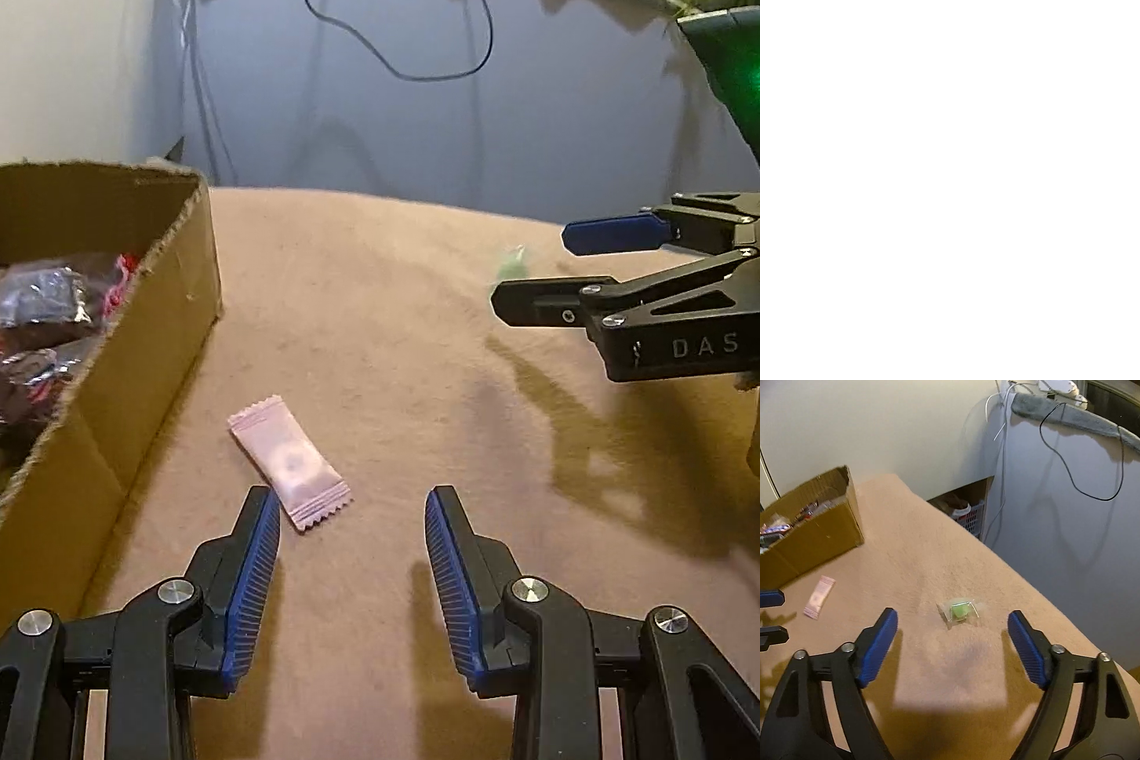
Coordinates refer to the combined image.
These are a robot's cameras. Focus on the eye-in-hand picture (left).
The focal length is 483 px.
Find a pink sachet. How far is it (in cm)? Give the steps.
Pixel: (290, 463)
Edges: (262, 478), (313, 444)
Apparent size = sqrt((313 - 262)^2 + (478 - 444)^2) = 61 px
True size: about 2.1 cm
Depth = focal length * true size / apparent size = 483 * 2.1 / 61 = 16.6 cm
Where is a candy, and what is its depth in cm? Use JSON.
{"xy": [513, 260], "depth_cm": 22.6}
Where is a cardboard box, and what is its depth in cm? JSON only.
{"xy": [162, 357], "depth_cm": 15.1}
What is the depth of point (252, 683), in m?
0.114
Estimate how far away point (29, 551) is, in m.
0.087
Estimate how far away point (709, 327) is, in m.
0.102
